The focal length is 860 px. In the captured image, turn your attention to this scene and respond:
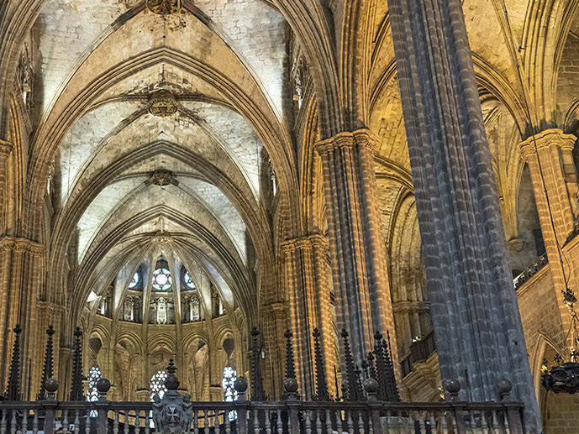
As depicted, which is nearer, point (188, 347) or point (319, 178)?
point (319, 178)

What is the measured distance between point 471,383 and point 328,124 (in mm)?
10092

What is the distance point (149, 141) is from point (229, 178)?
3551 millimetres

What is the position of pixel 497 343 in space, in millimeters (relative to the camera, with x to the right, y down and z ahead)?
(2696, 1661, 11933)

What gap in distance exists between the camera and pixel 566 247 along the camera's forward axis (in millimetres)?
19153

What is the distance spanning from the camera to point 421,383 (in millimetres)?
26811

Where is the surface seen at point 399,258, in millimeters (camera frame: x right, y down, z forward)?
(3686, 1381, 30257)

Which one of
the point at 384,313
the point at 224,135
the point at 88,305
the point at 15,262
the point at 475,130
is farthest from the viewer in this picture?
the point at 88,305

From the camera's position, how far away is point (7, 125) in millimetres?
20361

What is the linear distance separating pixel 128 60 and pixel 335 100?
9.78 metres

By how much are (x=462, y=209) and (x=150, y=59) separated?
693 inches

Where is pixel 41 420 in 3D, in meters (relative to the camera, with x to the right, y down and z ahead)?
(-2.82, 2.34, 9.62)

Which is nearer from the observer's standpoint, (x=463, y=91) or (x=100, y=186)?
(x=463, y=91)

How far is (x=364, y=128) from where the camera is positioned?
20.3m

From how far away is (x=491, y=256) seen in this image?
489 inches

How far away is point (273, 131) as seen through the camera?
2760 cm

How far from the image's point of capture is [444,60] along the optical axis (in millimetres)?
13632

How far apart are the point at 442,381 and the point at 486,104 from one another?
13381 mm

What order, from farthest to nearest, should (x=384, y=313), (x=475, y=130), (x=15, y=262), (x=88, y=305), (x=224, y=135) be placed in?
1. (x=88, y=305)
2. (x=224, y=135)
3. (x=15, y=262)
4. (x=384, y=313)
5. (x=475, y=130)

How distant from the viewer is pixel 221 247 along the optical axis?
39.6m

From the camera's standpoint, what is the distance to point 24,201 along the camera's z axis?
25.5 meters

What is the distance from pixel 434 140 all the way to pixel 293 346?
13608 mm

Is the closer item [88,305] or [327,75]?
[327,75]
